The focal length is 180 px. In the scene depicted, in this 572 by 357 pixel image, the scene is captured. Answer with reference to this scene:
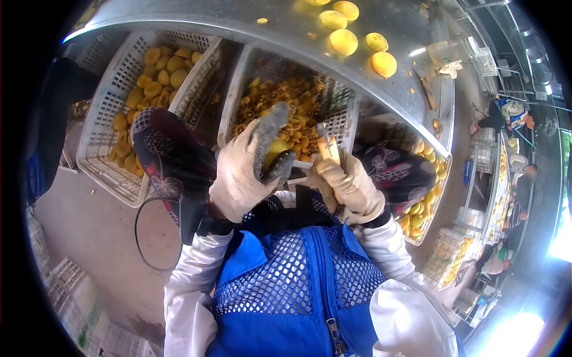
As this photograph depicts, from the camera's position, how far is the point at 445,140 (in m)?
0.43

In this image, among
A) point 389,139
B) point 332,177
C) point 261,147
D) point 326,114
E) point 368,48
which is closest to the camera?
point 261,147

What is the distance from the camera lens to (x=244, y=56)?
360mm

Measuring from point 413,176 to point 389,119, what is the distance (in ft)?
2.15

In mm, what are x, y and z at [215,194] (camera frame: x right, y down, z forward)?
(-118, 14, 226)

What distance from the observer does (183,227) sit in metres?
0.19

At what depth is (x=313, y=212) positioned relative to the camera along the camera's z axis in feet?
0.99

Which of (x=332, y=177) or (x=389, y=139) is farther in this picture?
(x=389, y=139)

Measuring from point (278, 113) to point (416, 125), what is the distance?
342mm

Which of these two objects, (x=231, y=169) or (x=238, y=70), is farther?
(x=238, y=70)

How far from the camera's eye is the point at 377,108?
0.43 metres

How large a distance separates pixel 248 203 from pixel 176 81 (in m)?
0.55

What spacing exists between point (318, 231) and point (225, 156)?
0.14 metres

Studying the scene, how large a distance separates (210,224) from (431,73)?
757 mm

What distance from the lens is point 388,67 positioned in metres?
0.33

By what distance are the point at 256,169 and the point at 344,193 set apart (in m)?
0.12

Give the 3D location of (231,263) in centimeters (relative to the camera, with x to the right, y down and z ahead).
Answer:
(-10.5, 11.6, 23.4)

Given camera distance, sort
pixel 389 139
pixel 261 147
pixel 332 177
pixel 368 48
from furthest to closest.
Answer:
pixel 389 139 → pixel 368 48 → pixel 332 177 → pixel 261 147

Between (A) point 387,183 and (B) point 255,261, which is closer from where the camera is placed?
(B) point 255,261

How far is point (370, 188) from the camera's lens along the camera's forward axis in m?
0.26

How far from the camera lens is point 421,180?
14.99 inches

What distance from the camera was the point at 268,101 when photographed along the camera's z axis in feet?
1.94

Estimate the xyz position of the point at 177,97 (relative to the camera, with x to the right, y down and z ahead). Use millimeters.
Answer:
(-299, -207, 320)
